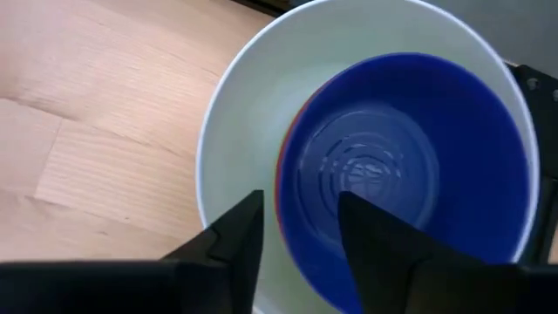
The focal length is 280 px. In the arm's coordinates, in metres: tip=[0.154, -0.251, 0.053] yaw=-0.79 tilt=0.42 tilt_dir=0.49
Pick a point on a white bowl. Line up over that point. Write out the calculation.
White bowl: pixel (254, 131)
Spot straight below the gripper: (280, 191)
Gap right in the image ≈ -0.019 m
Gap up in the image ≈ 0.032 m
Image right, in the arm's axes = (cos(yaw), sin(yaw)) = (cos(-0.79), sin(-0.79)) = (0.704, -0.710)
Image up, in the arm's axes = (-sin(yaw), cos(yaw)) = (0.710, 0.704)
Move = gap right × image right + gap up × image up = -0.019 × (0.704, -0.710) + 0.032 × (0.710, 0.704) = (0.009, 0.036) m
New position = tip + move = (0.154, -0.251) + (0.009, 0.036) = (0.163, -0.215) m
Length of the move = √(0.009² + 0.036²) = 0.037 m
Lined up before the move (within 0.02 m)? 0.037 ≥ 0.02, so no
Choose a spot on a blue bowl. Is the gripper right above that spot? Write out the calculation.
Blue bowl: pixel (410, 166)
Spot straight below the gripper: (280, 191)
Gap right in the image ≈ 0.068 m
Gap up in the image ≈ 0.016 m
Image right, in the arm's axes = (cos(yaw), sin(yaw)) = (cos(-0.79), sin(-0.79)) = (0.704, -0.710)
Image up, in the arm's axes = (-sin(yaw), cos(yaw)) = (0.710, 0.704)
Move = gap right × image right + gap up × image up = 0.068 × (0.704, -0.710) + 0.016 × (0.710, 0.704) = (0.059, -0.037) m
New position = tip + move = (0.154, -0.251) + (0.059, -0.037) = (0.213, -0.288) m
Length of the move = √(0.059² + (-0.037)²) = 0.070 m
Lined up (within 0.02 m)? 0.070 ≥ 0.02, so no
